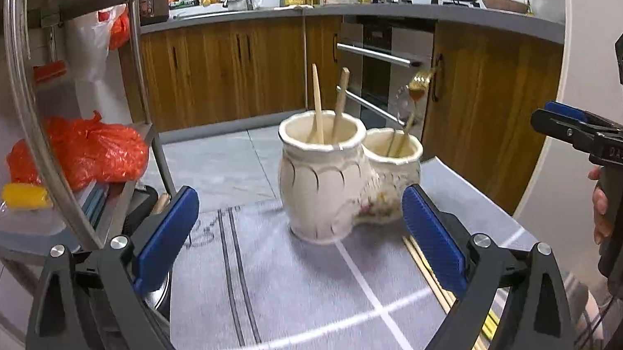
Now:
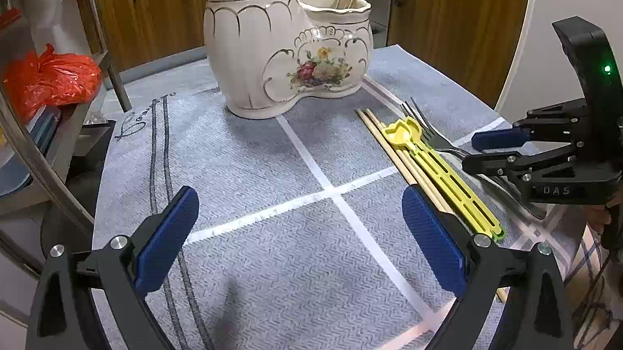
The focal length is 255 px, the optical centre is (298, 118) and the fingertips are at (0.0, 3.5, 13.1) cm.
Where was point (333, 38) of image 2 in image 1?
[390, 183]
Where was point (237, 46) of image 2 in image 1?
[314, 199]
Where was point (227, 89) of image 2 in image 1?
[297, 223]
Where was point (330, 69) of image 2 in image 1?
[384, 207]
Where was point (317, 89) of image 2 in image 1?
[370, 219]
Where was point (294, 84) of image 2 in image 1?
[354, 220]
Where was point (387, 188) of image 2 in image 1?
[422, 305]
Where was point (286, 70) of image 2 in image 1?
[350, 213]
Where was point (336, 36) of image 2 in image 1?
[393, 181]
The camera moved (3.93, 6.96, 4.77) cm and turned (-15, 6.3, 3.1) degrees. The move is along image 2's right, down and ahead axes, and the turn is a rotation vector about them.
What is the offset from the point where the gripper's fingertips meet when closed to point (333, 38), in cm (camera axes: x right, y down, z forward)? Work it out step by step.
In image 1: (390, 183)
Lens distortion: too large to triangulate
Depth by eye ≈ 22.5 cm
Right of the camera ≈ 3.2 cm
Down from the camera ≈ -7.5 cm
From the fingertips = (right, down, depth) − fingertips = (3.2, -7.5, 22.5) − (0.0, 3.5, 13.1) = (3.2, -11.0, 9.4) cm
Between the fingers? no
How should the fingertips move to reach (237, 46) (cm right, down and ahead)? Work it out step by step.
In image 1: (314, 199)
Lens distortion: too large to triangulate
Depth by eye ≈ 19.1 cm
Right of the camera ≈ -4.8 cm
Down from the camera ≈ -5.7 cm
From the fingertips = (right, down, depth) − fingertips = (-4.8, -5.7, 19.1) − (0.0, 3.5, 13.1) = (-4.8, -9.2, 6.0) cm
Between the fingers? no
